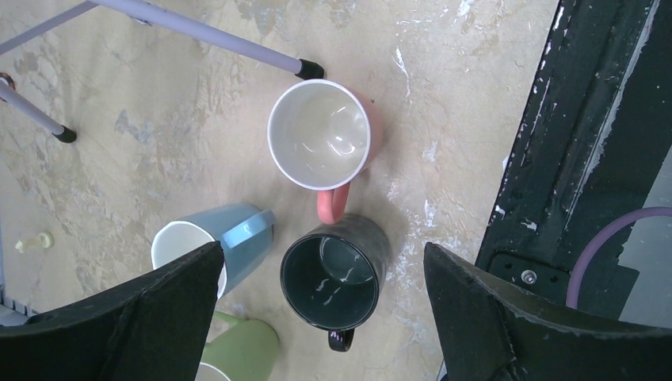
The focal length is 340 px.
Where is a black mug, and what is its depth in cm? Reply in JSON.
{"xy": [337, 261], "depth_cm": 37.5}
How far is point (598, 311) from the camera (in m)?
0.305
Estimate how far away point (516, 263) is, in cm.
32.2
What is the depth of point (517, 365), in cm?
7.1
